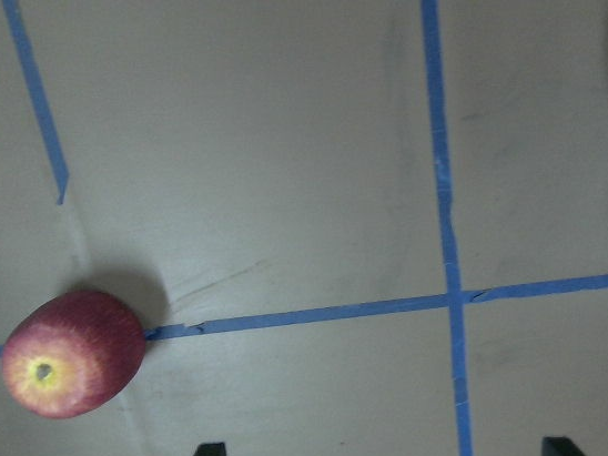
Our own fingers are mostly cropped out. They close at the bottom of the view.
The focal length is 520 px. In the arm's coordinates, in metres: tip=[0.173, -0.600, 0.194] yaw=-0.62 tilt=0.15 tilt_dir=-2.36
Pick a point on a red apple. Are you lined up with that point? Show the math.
Red apple: pixel (72, 354)
Going straight down, the gripper lands at: (367, 278)
Offset right in the image ≈ -0.174 m
Offset up in the image ≈ -0.026 m
Image right, in the arm's axes = (cos(yaw), sin(yaw)) = (cos(-0.62), sin(-0.62)) = (0.814, -0.581)
Image up, in the arm's axes = (-sin(yaw), cos(yaw)) = (0.581, 0.814)
Move = offset right × image right + offset up × image up = -0.174 × (0.814, -0.581) + (-0.026) × (0.581, 0.814) = (-0.157, 0.080) m
Goal = tip + move = (0.173, -0.600) + (-0.157, 0.080) = (0.016, -0.520) m
Distance to move = √((-0.157)² + 0.080²) = 0.176 m
Lined up (within 0.02 m)? 0.176 ≥ 0.02, so no
